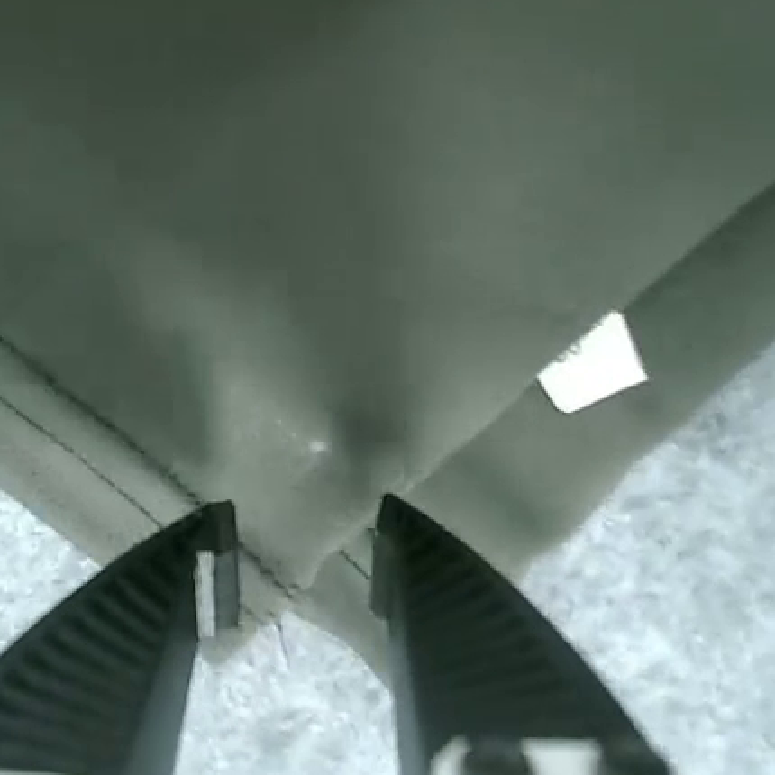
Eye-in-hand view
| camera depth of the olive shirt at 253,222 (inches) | 4.9 |
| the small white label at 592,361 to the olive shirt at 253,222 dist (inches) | 2.2 |
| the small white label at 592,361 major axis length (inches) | 0.6 |
